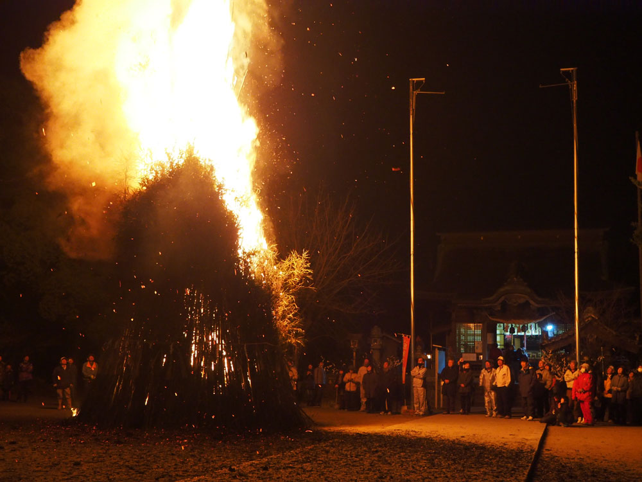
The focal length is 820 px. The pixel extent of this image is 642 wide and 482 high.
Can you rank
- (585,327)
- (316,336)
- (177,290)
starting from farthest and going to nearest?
(316,336) > (585,327) > (177,290)

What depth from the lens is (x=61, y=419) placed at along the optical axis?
16.5m

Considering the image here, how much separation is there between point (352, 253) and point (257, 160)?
1513 cm

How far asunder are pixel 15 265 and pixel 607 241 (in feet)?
81.2

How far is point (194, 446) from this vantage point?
1286 cm

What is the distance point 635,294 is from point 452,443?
2371cm

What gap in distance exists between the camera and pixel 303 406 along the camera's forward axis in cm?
2555

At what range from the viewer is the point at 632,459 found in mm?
13039

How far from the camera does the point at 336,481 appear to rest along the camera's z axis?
10.1 metres

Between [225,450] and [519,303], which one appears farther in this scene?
[519,303]

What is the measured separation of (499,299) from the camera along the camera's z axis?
109 ft

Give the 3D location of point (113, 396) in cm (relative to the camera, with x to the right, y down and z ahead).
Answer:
(-365, 274, 1450)

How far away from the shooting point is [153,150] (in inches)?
623

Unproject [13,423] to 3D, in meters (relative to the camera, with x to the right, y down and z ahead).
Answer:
(-6.10, 3.62, 16.38)

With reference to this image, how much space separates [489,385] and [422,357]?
6421 millimetres

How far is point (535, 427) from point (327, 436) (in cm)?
565

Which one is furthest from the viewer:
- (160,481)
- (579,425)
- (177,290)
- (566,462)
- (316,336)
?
(316,336)

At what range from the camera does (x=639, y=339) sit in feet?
88.2

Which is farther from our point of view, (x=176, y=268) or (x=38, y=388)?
(x=38, y=388)

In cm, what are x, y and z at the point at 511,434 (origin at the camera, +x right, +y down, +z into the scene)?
(376, 381, 1628)

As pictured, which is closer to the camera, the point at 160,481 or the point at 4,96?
the point at 160,481

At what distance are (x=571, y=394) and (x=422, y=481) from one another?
11.6 m

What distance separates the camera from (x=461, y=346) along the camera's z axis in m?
35.1
